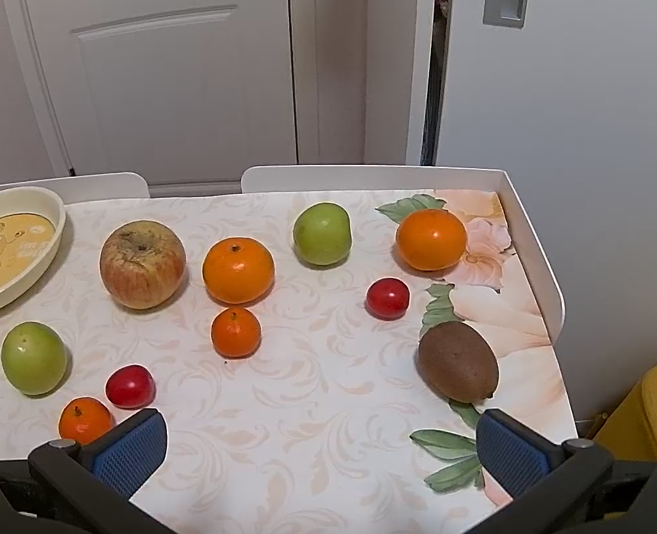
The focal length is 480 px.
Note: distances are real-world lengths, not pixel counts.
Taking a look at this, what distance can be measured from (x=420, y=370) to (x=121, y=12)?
128.9cm

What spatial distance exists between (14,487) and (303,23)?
1.317 m

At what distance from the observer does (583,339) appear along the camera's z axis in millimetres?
810

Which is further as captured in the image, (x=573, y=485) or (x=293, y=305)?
(x=293, y=305)

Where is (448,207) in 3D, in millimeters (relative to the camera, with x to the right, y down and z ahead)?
(124, -63, 496)

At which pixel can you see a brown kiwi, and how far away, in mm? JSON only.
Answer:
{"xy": [458, 362], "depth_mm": 319}

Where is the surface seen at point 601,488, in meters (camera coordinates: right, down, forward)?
(0.052, 0.041, 0.075)

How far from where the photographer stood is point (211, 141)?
4.735 feet

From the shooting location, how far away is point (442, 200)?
1.647 feet

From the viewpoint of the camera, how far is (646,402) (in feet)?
2.251

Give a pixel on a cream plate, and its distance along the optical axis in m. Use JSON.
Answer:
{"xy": [46, 259], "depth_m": 0.417}

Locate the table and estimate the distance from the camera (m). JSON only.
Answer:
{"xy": [543, 262], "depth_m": 0.391}

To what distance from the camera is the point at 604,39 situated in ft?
1.481

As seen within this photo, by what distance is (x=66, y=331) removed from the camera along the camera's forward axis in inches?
15.02

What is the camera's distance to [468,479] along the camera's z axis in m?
0.286

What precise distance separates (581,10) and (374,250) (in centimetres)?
35.9

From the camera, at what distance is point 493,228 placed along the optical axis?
1.550 feet

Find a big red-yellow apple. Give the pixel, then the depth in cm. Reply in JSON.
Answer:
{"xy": [143, 265], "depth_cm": 36.3}

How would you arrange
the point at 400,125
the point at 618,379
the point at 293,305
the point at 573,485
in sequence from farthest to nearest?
the point at 618,379, the point at 400,125, the point at 293,305, the point at 573,485

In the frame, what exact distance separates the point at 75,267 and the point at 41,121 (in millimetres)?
1221

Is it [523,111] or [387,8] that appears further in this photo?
[387,8]
